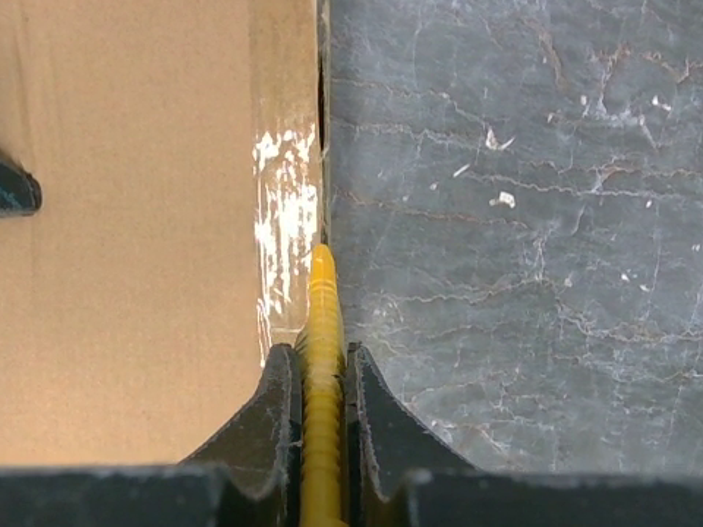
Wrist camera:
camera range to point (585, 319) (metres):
0.253
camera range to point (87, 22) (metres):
0.199
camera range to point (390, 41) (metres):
0.232
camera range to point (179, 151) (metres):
0.208
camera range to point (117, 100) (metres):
0.203
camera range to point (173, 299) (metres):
0.214
